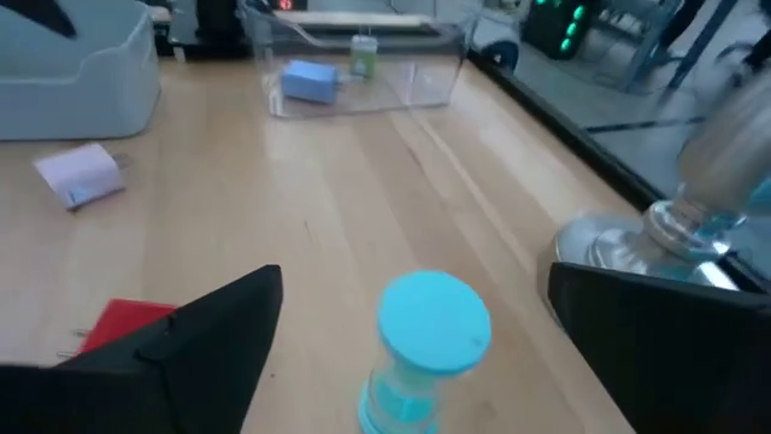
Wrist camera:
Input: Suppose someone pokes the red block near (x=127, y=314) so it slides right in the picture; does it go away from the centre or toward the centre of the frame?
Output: Toward the centre.
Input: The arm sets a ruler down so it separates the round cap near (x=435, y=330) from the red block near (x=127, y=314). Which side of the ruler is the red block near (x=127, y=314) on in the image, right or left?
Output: Left.
